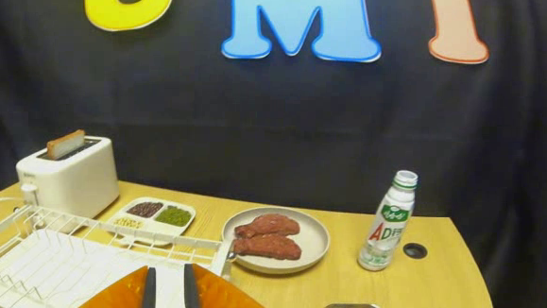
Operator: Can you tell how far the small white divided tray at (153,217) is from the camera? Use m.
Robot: 0.587
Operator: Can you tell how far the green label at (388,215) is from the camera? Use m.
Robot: 0.469
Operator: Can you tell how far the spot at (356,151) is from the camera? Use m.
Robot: 0.704
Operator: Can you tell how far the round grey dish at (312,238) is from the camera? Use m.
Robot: 0.587
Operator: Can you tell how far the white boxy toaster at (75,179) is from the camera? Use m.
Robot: 0.502
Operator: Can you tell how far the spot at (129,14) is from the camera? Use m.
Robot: 0.653
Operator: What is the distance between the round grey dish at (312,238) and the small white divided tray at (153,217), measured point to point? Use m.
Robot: 0.324
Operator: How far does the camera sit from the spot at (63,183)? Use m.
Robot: 0.469
